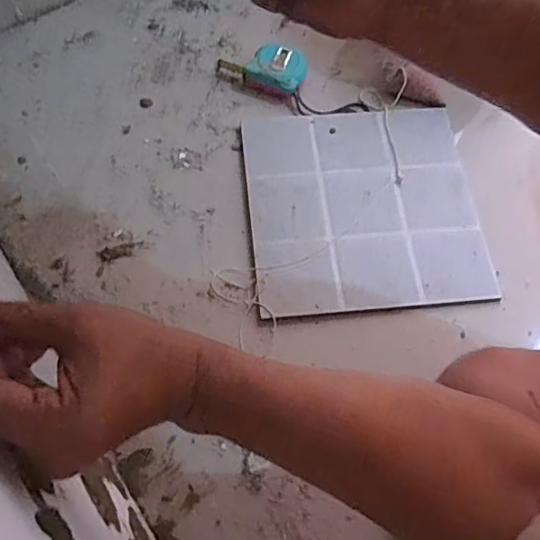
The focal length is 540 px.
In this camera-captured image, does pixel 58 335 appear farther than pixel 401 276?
No

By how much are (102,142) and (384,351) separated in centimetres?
39.9

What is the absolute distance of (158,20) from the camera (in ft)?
2.38

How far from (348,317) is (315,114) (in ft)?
0.85

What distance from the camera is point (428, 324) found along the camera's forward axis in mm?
551

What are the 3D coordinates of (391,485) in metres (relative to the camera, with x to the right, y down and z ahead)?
(0.070, 0.124, 0.312)

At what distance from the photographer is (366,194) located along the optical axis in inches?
23.91

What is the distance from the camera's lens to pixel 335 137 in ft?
2.09

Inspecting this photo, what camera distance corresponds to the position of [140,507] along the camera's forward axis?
47.3cm

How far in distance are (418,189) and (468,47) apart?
0.29 meters

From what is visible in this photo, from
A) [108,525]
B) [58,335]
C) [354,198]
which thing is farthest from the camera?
[354,198]

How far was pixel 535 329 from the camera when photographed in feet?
1.81

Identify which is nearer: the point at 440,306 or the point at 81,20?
the point at 440,306

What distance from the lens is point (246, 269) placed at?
0.57 m

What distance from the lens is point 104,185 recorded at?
0.61 m

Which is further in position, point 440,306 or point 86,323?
point 440,306

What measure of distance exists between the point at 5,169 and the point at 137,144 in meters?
0.15

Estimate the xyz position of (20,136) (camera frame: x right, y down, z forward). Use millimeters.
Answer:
(-292, -156, 633)

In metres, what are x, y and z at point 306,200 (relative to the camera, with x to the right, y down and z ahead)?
(0.041, -0.077, 0.598)

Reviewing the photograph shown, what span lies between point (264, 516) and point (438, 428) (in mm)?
224

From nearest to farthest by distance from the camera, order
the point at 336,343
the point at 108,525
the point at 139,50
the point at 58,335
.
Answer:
the point at 58,335 < the point at 108,525 < the point at 336,343 < the point at 139,50

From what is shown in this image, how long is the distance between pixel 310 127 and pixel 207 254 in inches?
7.87

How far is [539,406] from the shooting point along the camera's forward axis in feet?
1.28
